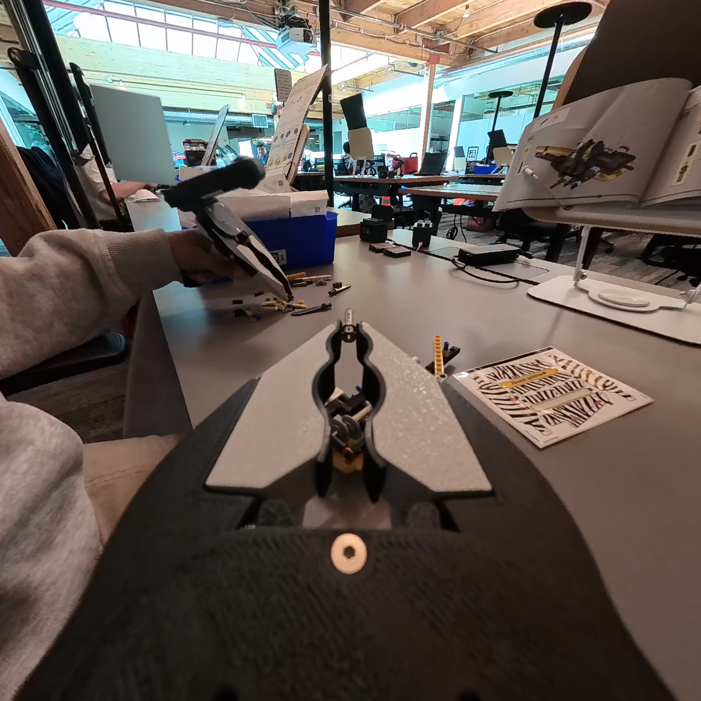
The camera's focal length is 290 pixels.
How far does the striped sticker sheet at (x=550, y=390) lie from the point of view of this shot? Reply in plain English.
Roughly 28.7 cm.
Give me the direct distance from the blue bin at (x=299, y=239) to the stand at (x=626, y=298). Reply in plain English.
Roughly 56.3 cm.
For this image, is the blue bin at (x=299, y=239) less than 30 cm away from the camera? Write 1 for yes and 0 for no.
0
